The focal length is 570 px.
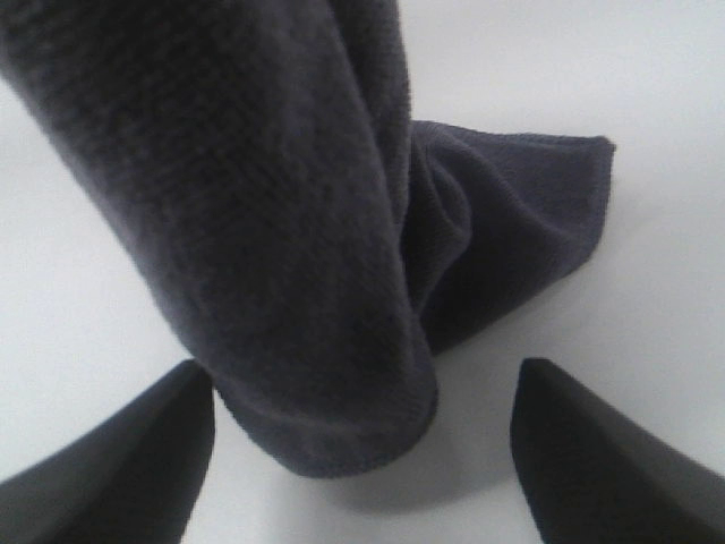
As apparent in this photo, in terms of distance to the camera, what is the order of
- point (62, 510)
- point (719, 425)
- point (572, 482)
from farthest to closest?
point (719, 425)
point (572, 482)
point (62, 510)

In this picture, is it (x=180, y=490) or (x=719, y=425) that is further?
(x=719, y=425)

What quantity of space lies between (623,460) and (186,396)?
0.236 feet

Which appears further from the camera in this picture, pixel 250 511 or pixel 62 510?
pixel 250 511

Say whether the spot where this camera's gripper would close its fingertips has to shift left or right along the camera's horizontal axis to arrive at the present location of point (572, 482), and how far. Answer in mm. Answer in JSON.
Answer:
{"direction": "right", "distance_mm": 34}

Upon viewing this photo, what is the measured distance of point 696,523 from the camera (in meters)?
0.064

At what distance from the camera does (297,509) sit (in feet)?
0.417

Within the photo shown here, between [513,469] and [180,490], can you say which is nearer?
[180,490]

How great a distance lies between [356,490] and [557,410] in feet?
0.171

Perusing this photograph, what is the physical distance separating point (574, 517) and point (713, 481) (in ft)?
0.081

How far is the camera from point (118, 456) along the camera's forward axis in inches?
3.13

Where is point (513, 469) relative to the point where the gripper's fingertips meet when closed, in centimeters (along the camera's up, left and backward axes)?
(-1.6, -3.2, -0.3)

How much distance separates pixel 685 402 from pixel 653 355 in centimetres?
1.2

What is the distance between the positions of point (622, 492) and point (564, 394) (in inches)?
0.94

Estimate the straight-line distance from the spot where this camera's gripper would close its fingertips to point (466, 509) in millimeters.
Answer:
32

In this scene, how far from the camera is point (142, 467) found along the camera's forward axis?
85mm

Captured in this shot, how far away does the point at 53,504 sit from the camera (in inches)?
2.64

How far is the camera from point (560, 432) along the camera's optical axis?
0.320 feet

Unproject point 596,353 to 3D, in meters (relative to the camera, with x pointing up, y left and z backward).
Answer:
(-0.023, -0.054, -0.132)

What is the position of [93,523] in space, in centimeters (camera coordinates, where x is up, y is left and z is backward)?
(-3.3, 3.2, -6.9)

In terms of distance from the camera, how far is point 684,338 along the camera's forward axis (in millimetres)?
131

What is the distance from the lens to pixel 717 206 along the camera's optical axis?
0.145m

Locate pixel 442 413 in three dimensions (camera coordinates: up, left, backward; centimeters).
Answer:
(-3.7, -1.8, -13.2)

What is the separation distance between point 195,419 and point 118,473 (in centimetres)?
3.1

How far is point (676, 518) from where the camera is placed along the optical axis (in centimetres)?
6.6

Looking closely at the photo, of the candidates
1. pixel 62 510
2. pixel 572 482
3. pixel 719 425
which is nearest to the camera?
pixel 62 510
